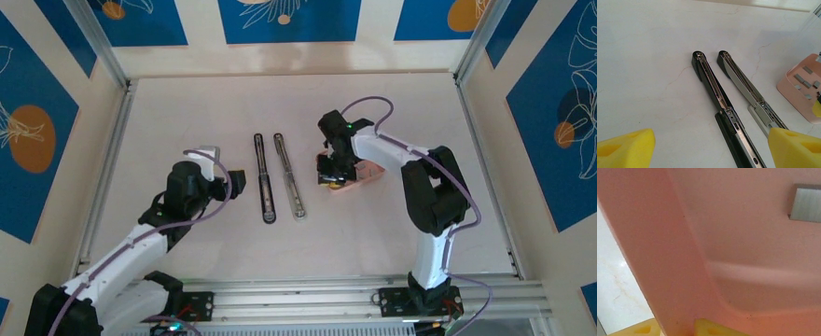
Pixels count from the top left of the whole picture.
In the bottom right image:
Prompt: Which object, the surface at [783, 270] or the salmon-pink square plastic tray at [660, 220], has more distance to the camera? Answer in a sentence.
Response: Comparing the salmon-pink square plastic tray at [660, 220] and the surface at [783, 270], the more distant object is the surface at [783, 270].

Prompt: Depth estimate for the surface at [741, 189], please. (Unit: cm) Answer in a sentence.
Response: The distance between the lens and the surface at [741, 189] is 9.6 centimetres.

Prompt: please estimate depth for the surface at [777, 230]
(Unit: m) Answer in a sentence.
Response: From the viewpoint of this photo, the surface at [777, 230] is 0.102 metres away.

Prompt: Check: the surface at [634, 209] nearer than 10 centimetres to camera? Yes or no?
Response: Yes.

